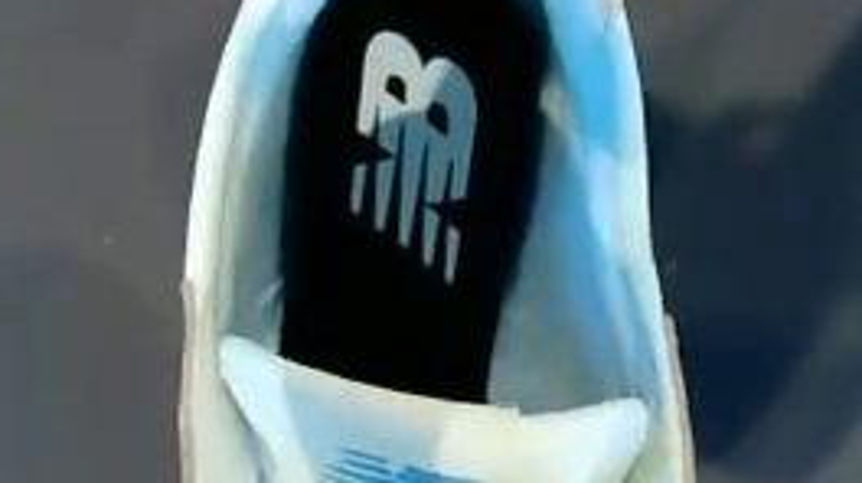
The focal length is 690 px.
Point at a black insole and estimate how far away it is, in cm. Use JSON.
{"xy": [413, 158], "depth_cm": 16.2}
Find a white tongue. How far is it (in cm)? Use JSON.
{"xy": [324, 429], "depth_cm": 11.1}
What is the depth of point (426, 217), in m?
0.166
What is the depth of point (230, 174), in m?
0.122
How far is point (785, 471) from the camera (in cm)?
24.3
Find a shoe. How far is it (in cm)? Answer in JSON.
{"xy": [426, 327], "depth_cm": 17.2}
